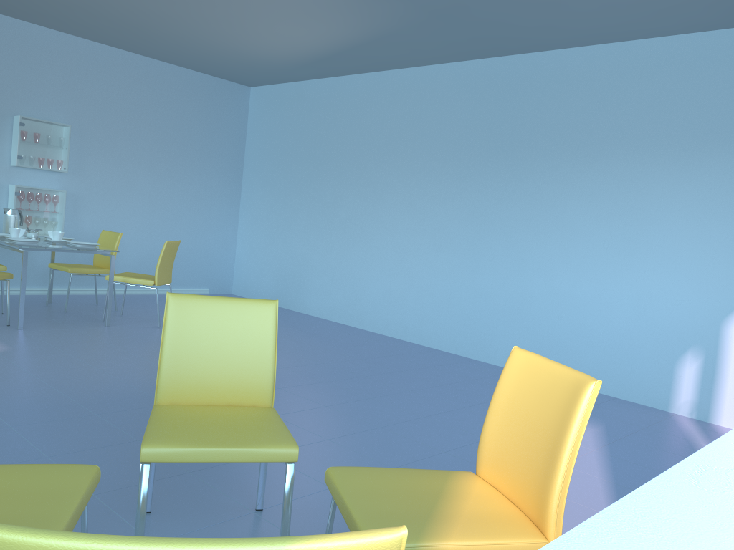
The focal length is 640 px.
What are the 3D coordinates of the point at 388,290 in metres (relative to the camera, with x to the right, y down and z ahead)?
(0.20, 0.14, 5.88)

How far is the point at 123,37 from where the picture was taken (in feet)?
19.5

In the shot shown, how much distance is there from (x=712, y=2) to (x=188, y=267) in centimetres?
561

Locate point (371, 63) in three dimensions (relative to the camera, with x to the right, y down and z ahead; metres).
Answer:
(0.04, -1.98, 5.93)

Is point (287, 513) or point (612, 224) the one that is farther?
point (612, 224)

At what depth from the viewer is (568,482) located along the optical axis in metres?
1.28

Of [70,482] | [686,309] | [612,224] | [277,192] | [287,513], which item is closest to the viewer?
[70,482]

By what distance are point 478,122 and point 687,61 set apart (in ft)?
5.31

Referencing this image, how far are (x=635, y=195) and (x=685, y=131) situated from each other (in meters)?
0.51

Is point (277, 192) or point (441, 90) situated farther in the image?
point (277, 192)

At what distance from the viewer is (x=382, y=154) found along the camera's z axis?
19.7 feet

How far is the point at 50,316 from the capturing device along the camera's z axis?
5.06 meters

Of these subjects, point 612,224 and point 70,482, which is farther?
point 612,224

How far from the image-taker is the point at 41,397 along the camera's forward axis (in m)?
3.01

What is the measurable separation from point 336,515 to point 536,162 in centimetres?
355

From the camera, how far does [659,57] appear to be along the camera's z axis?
173 inches

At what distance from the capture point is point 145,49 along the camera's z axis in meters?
6.32

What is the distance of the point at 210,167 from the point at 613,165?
457 centimetres

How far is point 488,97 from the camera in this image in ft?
17.4

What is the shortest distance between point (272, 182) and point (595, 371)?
4233 mm

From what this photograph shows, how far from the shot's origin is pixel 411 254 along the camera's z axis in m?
5.68

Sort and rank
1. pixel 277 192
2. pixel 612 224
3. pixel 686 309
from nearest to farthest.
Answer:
pixel 686 309, pixel 612 224, pixel 277 192

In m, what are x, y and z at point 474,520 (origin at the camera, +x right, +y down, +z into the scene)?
(0.22, 0.51, 1.32)
